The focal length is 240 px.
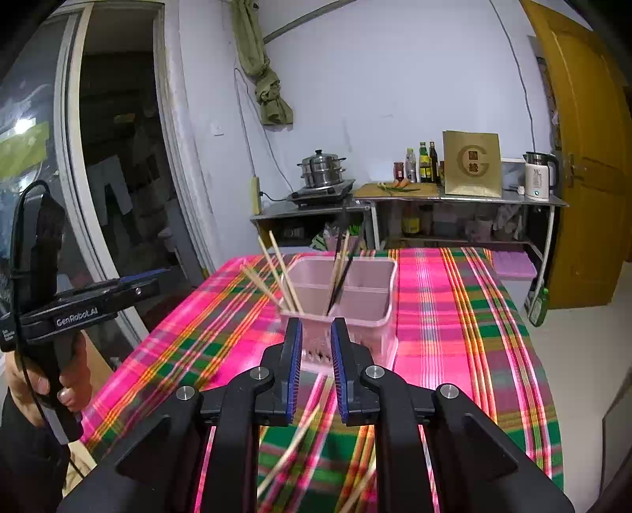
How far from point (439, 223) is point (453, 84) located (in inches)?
36.63

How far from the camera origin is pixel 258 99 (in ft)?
4.546

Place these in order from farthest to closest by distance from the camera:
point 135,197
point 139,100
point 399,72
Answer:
point 135,197 > point 139,100 > point 399,72

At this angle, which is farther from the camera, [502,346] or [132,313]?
[132,313]

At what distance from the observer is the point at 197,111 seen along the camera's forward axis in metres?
1.002

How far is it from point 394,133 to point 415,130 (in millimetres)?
145

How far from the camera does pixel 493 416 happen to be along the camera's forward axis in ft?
0.612

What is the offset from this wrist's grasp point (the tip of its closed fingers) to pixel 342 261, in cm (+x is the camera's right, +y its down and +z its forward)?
(3.3, -4.1, 15.9)

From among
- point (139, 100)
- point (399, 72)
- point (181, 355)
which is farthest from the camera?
point (139, 100)

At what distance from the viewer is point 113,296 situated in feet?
0.399

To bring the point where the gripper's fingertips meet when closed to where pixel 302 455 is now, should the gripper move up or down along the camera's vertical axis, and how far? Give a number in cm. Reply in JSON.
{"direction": "down", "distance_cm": 18.3}

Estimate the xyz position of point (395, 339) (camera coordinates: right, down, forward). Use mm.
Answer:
(126, 116, 349)

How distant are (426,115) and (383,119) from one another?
27.9cm

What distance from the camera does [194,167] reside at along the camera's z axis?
109.7 cm

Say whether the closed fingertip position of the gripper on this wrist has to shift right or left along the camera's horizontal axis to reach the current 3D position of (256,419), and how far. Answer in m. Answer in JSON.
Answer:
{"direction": "left", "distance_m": 0.019}

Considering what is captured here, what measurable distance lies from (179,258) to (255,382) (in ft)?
7.982

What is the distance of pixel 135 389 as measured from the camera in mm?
321

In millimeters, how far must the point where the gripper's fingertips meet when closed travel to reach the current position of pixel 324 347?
189

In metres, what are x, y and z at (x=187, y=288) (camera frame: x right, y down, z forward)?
(-1.250, 0.231, 2.162)

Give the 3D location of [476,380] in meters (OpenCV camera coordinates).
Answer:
(0.216, 0.154, 0.243)

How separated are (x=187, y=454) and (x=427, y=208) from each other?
155.6 cm

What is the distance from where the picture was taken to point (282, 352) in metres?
0.095

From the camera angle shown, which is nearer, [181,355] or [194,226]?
[181,355]

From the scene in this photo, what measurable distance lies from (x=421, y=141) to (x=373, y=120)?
1.096 ft

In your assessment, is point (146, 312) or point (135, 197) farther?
point (135, 197)

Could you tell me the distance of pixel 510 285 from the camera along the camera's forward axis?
0.999 m

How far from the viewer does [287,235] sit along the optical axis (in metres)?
1.558
